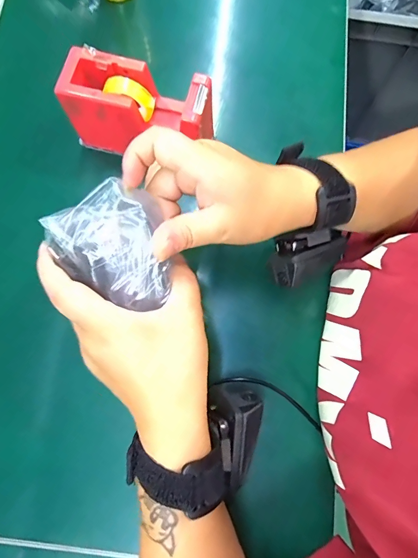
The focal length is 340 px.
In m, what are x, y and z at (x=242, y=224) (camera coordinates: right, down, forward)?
(0.022, -0.034, 0.215)

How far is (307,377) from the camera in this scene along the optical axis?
0.308 metres

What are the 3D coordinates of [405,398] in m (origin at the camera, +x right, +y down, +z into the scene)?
(0.118, 0.072, 0.204)

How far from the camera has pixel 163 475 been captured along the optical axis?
19.2 centimetres

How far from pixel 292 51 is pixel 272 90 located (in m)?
0.056

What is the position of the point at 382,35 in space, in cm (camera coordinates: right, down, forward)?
(27.0, -37.8, 52.7)

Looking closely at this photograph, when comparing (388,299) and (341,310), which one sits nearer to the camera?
(388,299)

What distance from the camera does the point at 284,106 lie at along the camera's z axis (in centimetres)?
36.6

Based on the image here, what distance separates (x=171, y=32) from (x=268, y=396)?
100.5 cm

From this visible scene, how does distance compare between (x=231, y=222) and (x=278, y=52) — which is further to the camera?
(x=278, y=52)

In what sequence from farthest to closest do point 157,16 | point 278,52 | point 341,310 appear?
1. point 157,16
2. point 278,52
3. point 341,310

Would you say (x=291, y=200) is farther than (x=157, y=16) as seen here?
No

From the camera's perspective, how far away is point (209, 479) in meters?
0.200

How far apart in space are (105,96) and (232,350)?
24.8 cm

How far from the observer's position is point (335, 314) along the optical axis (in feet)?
0.900

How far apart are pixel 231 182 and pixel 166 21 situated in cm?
94.8

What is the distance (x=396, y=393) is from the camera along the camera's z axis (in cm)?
21.0

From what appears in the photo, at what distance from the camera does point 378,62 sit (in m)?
0.577

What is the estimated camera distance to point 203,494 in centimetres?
19.8

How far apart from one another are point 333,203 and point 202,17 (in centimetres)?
91.5

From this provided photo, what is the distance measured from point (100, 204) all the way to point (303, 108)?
27.8 centimetres

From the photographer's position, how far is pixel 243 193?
20.7 cm

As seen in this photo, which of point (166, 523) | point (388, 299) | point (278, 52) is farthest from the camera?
point (278, 52)
